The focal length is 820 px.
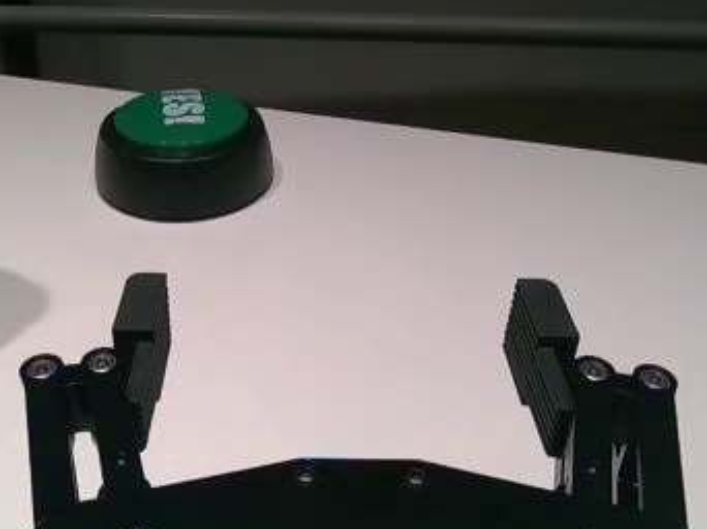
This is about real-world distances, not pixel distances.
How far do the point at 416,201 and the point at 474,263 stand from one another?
52mm

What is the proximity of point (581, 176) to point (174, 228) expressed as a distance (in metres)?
0.201

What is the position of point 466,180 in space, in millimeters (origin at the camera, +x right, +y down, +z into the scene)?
(54, -41, 401)

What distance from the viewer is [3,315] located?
0.297m

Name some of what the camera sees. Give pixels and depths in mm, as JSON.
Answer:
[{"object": "button", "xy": [182, 151], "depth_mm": 340}]

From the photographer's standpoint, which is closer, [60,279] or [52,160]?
[60,279]

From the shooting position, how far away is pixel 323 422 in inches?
10.40

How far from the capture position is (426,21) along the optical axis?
72.3cm

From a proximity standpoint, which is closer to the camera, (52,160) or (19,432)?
(19,432)

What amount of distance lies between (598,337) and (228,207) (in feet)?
0.535

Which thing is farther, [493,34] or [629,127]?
[629,127]

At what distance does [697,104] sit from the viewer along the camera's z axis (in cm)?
86.3

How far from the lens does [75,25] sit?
72.6 centimetres

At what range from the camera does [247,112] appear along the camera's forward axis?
36.6 centimetres

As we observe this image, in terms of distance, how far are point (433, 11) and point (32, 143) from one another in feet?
1.751

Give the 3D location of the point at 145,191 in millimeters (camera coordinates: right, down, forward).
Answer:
(-90, -32, 347)

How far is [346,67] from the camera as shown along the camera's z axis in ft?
2.906

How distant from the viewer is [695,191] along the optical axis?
40.2 centimetres
